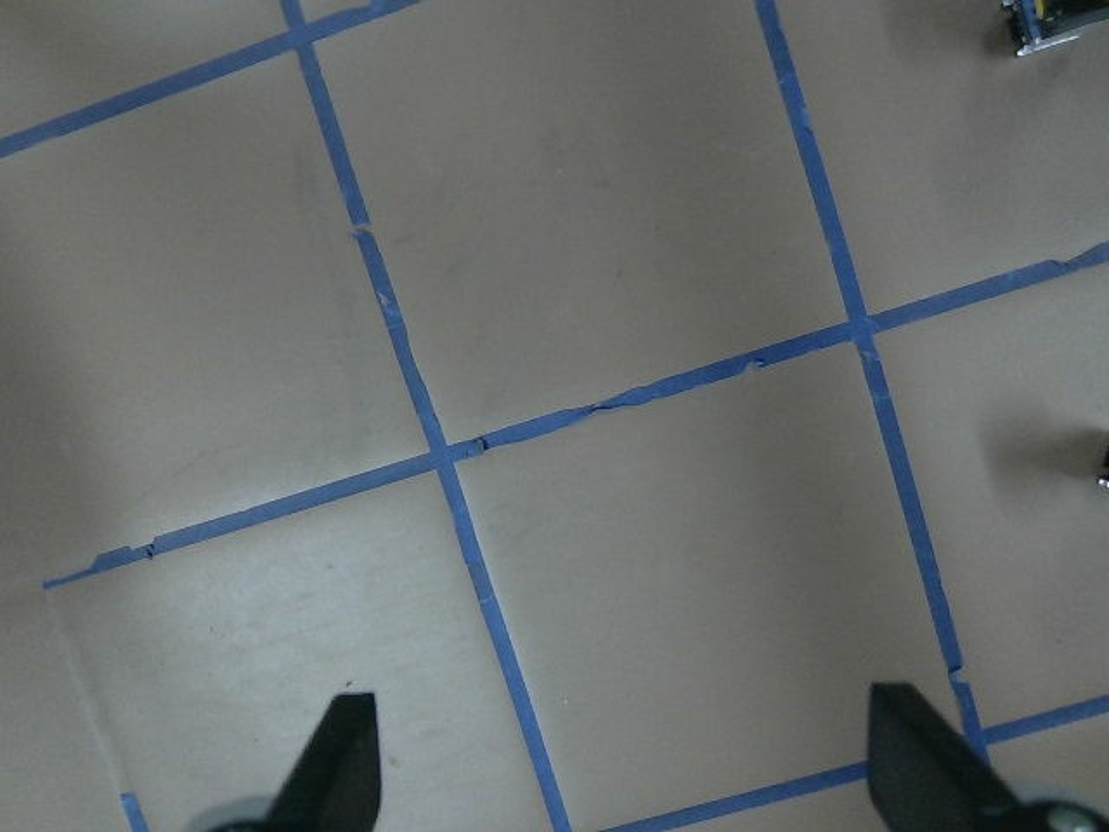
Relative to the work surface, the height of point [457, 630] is 0 cm.
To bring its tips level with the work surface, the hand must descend 29 cm.
